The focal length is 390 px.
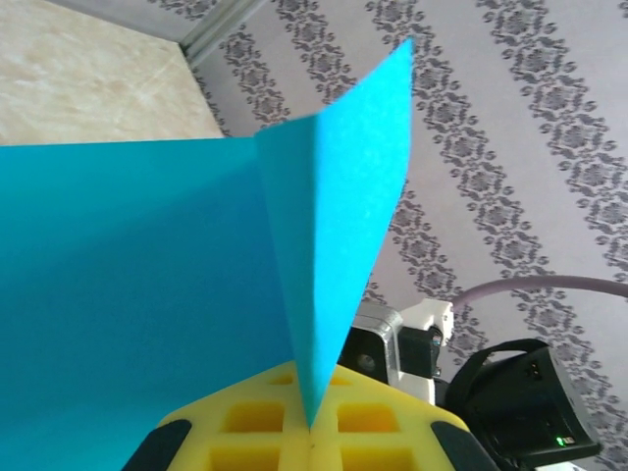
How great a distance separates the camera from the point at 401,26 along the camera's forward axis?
581 millimetres

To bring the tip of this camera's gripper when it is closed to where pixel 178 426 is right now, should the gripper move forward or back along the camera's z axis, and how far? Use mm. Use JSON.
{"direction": "back", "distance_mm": 32}

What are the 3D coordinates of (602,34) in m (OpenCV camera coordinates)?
(0.374, -0.259, 0.485)

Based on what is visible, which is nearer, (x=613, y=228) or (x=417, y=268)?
(x=613, y=228)

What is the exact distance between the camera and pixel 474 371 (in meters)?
0.227

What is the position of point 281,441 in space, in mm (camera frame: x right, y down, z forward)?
(-4, 31, 58)

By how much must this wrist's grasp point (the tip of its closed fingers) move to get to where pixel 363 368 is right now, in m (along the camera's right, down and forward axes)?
(0.025, 0.026, 0.086)

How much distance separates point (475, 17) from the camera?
0.537 metres

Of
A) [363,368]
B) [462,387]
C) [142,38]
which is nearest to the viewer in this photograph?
[363,368]

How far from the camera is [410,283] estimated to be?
0.643m

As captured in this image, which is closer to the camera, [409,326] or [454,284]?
[409,326]

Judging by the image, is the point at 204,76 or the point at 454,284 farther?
the point at 204,76

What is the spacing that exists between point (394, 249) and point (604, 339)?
1.063ft

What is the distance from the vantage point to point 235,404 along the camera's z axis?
0.070 metres

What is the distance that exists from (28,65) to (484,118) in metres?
0.579

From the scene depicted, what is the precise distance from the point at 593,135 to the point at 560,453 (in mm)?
464

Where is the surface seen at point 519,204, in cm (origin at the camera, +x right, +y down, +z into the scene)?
(30.7, -5.0, 55.6)

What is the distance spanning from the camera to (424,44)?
572 mm

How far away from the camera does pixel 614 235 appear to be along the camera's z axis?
51.5 cm

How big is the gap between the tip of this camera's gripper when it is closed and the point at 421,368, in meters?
0.112

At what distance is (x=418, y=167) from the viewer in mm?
608

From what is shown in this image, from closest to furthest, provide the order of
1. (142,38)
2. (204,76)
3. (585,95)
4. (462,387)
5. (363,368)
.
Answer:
1. (363,368)
2. (462,387)
3. (585,95)
4. (142,38)
5. (204,76)

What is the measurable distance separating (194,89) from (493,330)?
0.636 m

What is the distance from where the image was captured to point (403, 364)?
0.617ft

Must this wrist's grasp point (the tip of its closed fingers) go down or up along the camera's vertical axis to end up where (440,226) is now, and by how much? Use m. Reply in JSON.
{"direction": "up", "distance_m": 0.054}

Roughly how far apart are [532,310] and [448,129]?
304 millimetres

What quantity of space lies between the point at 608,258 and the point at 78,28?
773 mm
